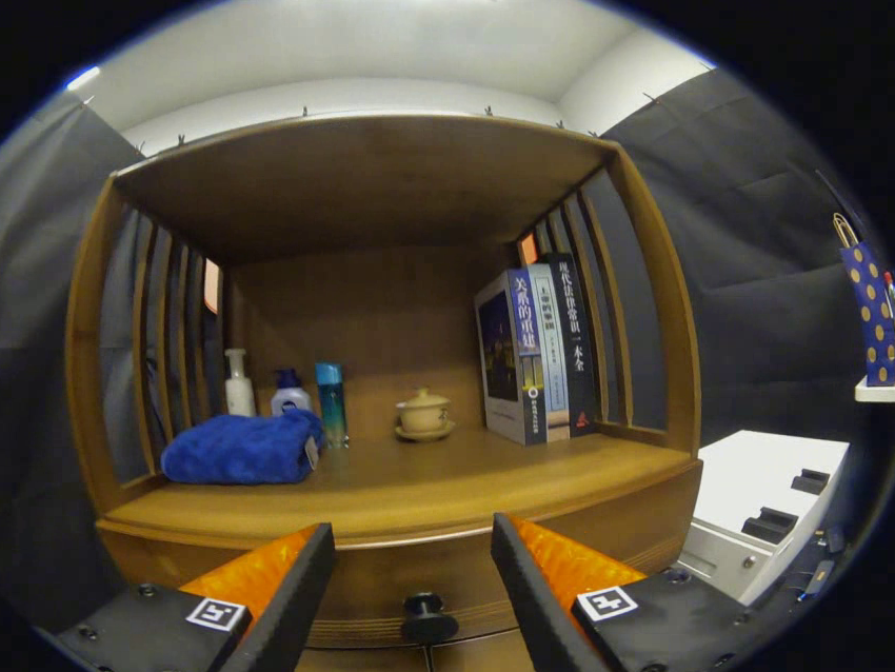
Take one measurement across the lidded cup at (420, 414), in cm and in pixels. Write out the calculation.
Actual size ≈ 7.9 cm
Edge pixels: (396, 414), (449, 414)
Size in the image = 449 − 396 = 53 px
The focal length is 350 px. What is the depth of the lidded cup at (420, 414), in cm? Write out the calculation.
Distance from the camera = focal length × actual size / size in the image = 350 × 7.9 / 53 = 52.2 cm
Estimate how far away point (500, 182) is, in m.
0.389
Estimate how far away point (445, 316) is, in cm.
58.7
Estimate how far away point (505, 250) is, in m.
0.592
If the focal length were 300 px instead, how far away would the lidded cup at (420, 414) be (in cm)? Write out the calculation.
Distance from the camera = focal length × actual size / size in the image = 300 × 7.9 / 53 = 44.7 cm
